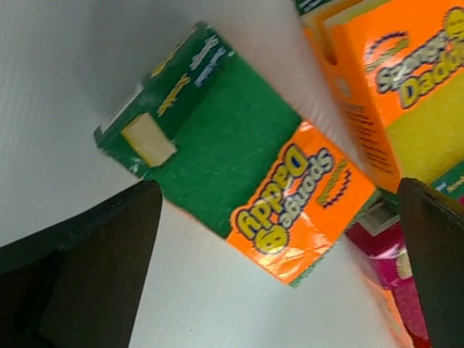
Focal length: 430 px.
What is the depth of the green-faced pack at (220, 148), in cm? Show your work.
Actual span ≈ 12.1 cm
Opposite edges: (146, 78), (329, 252)
Span in pixels = √((329 − 146)² + (252 − 78)²) = 253 px
Distance = focal length × actual span ÷ span in pixels = 430 × 12.1 ÷ 253 = 20.6 cm
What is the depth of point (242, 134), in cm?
19.2
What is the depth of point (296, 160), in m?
0.200
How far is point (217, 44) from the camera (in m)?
0.177
